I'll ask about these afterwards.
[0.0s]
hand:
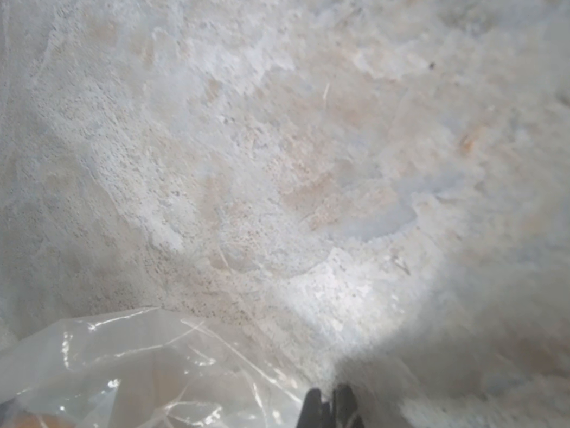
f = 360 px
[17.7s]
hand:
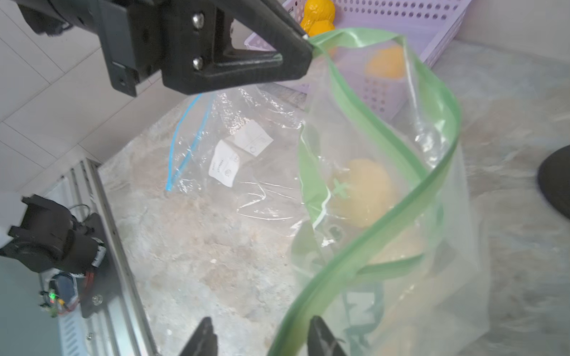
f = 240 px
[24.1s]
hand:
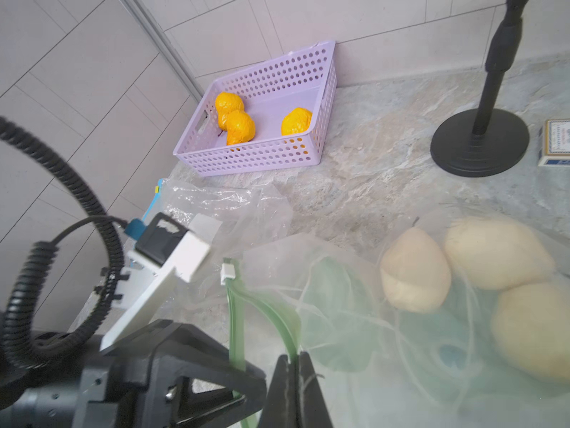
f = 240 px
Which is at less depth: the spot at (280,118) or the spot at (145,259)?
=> Looks like the spot at (145,259).
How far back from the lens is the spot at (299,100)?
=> Around 0.61 m.
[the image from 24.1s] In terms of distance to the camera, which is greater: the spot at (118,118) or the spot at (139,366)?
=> The farther one is the spot at (118,118).
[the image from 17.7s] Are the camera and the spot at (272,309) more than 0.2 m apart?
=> yes
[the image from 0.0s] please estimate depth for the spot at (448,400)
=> I'd say 0.08 m.
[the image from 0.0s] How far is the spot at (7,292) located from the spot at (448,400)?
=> Estimated: 0.30 m.
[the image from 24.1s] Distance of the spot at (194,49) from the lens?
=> About 0.68 m from the camera.
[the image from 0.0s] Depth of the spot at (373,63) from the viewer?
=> 0.08 m or so.
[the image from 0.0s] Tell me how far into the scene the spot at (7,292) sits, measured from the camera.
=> Around 0.28 m.
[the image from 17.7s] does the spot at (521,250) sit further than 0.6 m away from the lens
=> no
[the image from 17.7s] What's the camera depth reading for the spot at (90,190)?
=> It's roughly 0.52 m from the lens.
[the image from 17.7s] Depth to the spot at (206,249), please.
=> I'd say 0.39 m.
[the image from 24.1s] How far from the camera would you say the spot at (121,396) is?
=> 0.14 m, roughly.
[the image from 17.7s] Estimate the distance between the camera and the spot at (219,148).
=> Somewhere near 0.50 m.
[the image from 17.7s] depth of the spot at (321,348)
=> It's 0.07 m away.
